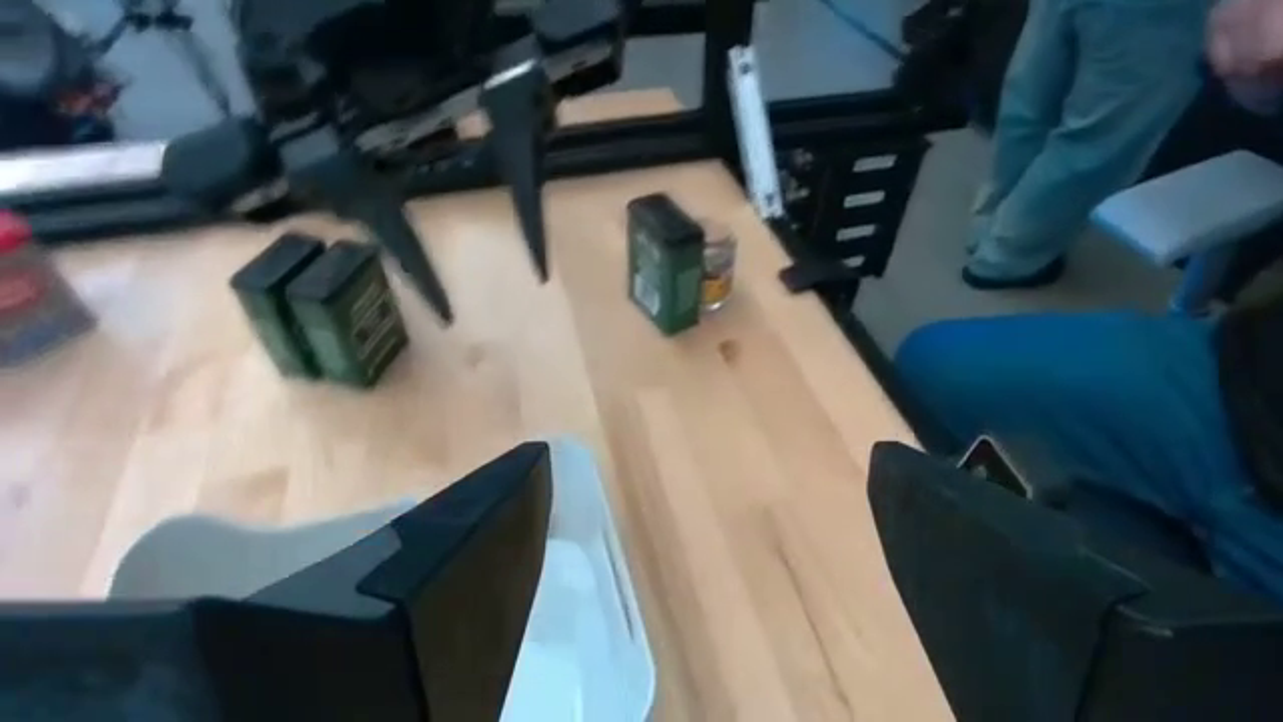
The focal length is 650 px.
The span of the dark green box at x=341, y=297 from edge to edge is 5.9 centimetres.
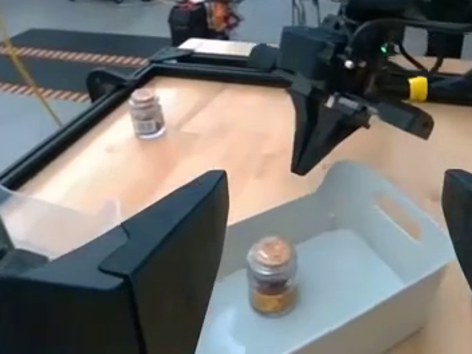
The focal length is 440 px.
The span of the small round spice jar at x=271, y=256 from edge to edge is 3.6 centimetres.
